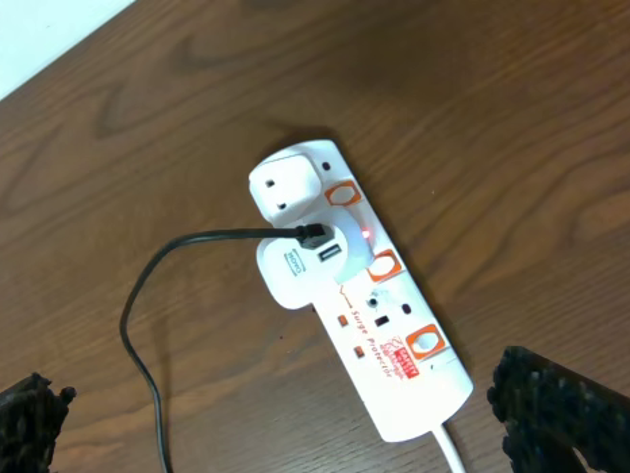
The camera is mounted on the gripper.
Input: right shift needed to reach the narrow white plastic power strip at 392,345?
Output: Yes
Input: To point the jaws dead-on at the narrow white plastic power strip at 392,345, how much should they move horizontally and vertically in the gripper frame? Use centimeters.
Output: right: 8.4 and down: 10.4
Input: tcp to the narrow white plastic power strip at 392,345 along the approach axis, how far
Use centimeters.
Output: 15.4
